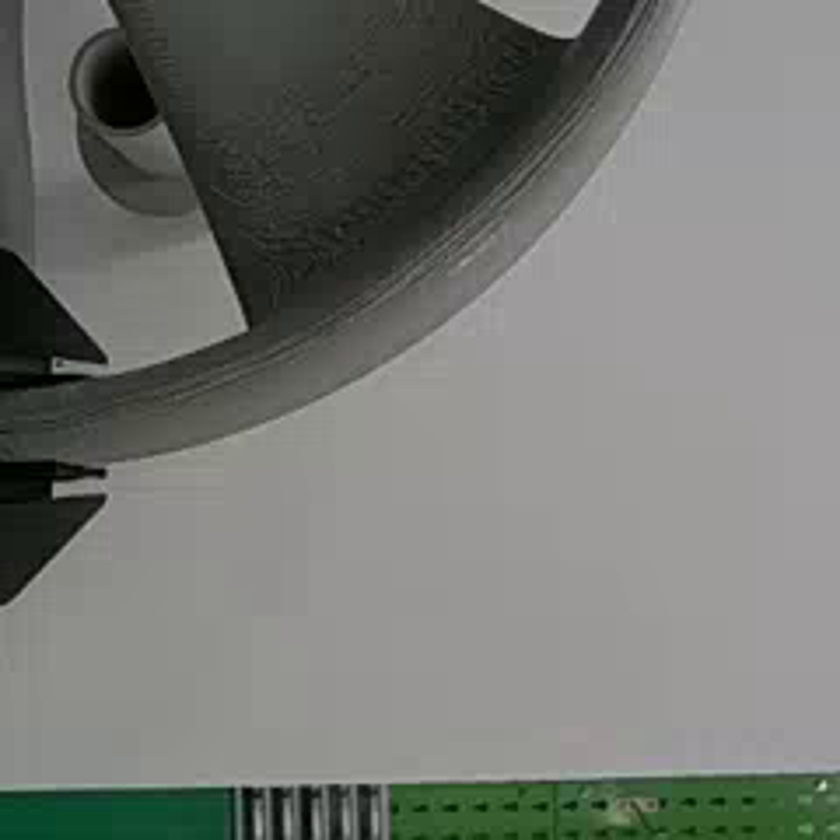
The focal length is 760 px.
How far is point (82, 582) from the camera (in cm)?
36.7
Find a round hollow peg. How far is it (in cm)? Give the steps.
Position in the image: (134, 148)
Opposite edges: (81, 48), (156, 214)
Size in pixels = sqrt((156 - 81)**2 + (214 - 48)**2) = 182 px
Real size ~ 6.2 cm
Depth = focal length * real size / size in pixels = 760 * 6.2 / 182 = 25.9 cm
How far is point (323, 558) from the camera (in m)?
0.368
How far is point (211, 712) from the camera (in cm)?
36.7
